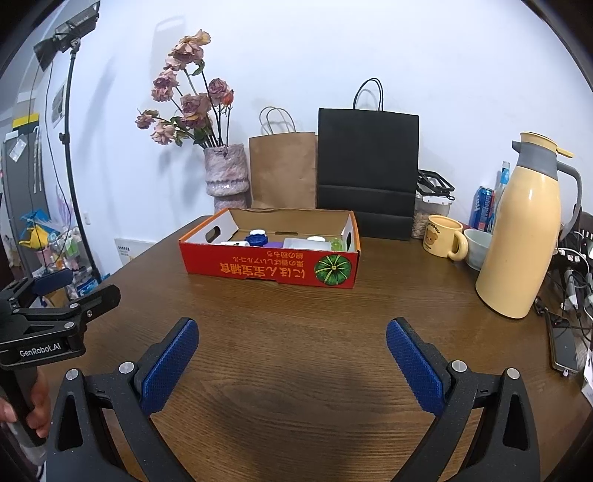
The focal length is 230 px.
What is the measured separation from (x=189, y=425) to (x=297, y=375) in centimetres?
13.2

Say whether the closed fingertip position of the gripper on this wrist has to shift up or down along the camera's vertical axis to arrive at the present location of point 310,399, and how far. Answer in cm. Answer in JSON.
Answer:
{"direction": "down", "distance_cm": 11.5}

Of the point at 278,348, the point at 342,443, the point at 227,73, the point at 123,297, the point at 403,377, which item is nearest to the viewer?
the point at 342,443

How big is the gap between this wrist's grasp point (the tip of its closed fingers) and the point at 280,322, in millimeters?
188

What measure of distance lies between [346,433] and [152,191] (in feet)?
3.39

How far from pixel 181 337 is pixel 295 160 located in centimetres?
57.6

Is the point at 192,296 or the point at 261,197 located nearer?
the point at 192,296

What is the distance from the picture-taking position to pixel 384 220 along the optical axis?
53.9 cm

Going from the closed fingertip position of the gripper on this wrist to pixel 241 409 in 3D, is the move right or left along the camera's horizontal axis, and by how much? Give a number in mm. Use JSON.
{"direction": "left", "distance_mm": 53}

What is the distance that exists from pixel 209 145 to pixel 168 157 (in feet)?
1.03

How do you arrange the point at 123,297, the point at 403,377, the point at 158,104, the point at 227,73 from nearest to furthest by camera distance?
the point at 403,377 → the point at 123,297 → the point at 227,73 → the point at 158,104

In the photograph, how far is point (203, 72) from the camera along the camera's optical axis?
0.56m

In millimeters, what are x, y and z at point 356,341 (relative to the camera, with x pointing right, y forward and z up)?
(81, 267, -115)

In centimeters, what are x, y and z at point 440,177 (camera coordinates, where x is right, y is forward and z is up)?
(41.3, 51.8, 20.7)

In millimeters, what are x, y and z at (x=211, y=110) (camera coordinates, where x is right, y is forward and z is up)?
(-253, 578, 438)

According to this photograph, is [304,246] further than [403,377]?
Yes

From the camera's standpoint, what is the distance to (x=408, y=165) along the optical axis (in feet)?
1.53

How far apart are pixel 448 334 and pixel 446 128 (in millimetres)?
569

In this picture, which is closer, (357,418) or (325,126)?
(357,418)

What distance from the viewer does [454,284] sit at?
0.36 m

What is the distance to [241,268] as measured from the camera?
38.7 cm

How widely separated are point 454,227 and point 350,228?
0.925 ft

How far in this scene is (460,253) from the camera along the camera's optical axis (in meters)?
0.40

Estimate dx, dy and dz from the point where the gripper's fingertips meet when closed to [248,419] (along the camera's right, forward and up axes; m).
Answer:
(-0.045, 0.046, -0.128)

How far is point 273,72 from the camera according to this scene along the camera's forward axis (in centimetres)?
52.5

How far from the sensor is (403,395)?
0.614 ft

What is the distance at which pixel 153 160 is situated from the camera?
0.76 m
